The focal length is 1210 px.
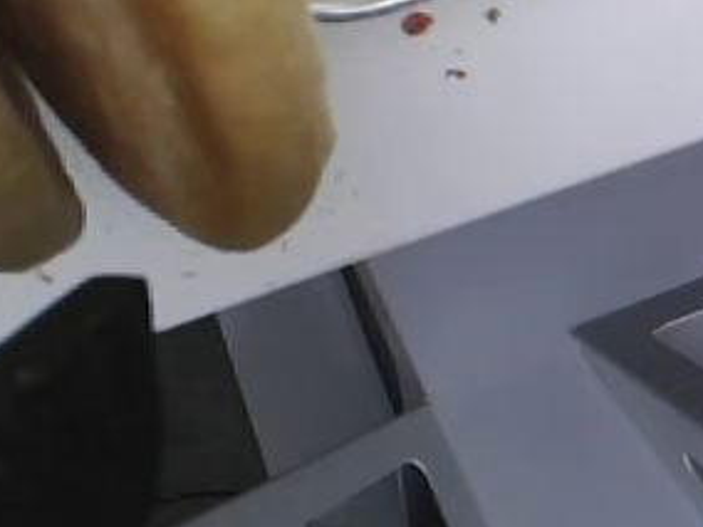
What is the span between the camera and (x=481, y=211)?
9.78 inches

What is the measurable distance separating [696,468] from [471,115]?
23.0 centimetres

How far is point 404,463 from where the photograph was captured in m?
0.466

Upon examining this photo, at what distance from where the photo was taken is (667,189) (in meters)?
0.524

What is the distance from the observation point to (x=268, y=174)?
5.63 inches

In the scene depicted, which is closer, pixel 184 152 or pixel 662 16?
pixel 184 152

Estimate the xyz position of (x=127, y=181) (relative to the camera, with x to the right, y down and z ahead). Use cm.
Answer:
(-3.0, -1.1, 17.1)

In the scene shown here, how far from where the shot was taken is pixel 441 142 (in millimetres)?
239

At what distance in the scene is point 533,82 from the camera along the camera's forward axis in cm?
23.4

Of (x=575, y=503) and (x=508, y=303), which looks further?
(x=508, y=303)

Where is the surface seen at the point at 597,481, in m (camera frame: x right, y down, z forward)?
(0.092, 0.081, 0.462)

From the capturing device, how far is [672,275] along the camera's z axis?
49.9 centimetres

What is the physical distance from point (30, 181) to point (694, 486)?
1.119 ft

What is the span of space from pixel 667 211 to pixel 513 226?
69 mm

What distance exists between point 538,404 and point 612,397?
30mm

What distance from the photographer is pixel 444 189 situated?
245 mm

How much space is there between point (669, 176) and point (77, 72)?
16.19 inches

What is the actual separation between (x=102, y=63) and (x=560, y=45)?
0.110 m

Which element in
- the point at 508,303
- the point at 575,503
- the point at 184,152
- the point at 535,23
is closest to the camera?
the point at 184,152

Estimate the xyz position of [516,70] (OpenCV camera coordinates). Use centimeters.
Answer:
(3.2, -3.7, 23.3)

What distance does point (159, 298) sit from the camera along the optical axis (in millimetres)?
252

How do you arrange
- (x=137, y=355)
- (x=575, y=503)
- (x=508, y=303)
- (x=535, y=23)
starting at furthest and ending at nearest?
(x=508, y=303) → (x=575, y=503) → (x=535, y=23) → (x=137, y=355)
